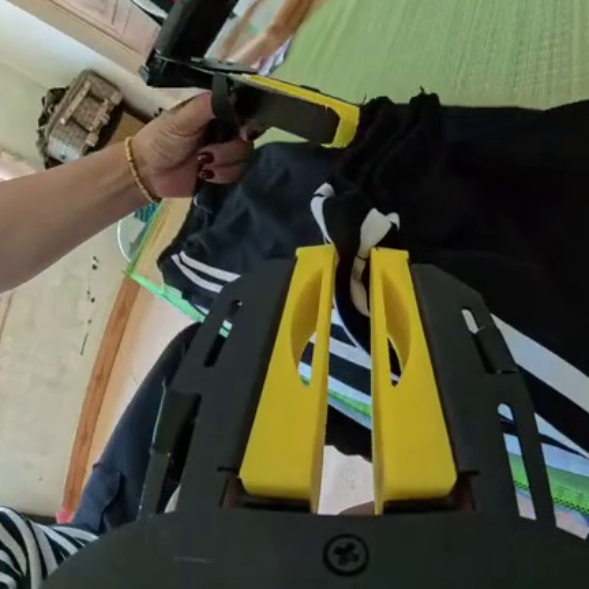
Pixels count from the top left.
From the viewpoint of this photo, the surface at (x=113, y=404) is 3.533 metres away.
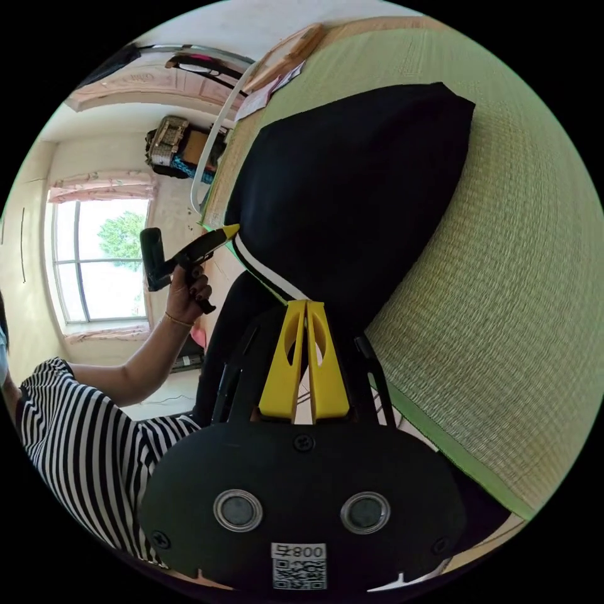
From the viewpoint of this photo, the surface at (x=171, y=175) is 1.865 metres away.
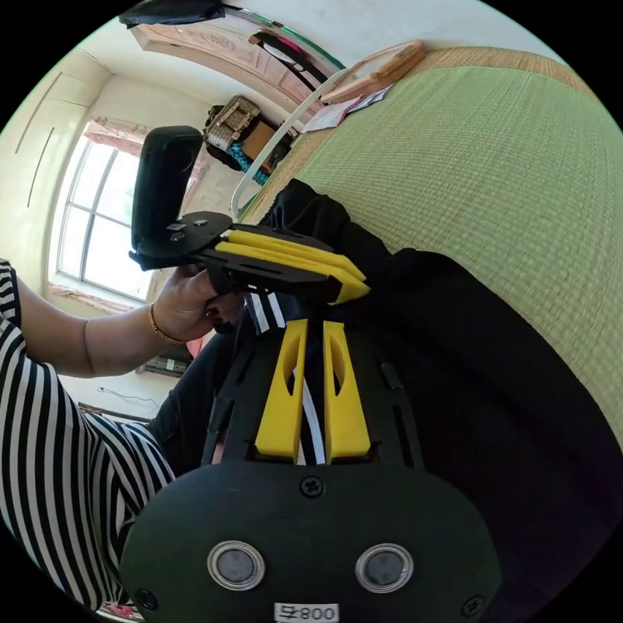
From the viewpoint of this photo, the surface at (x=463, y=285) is 0.157 metres away.
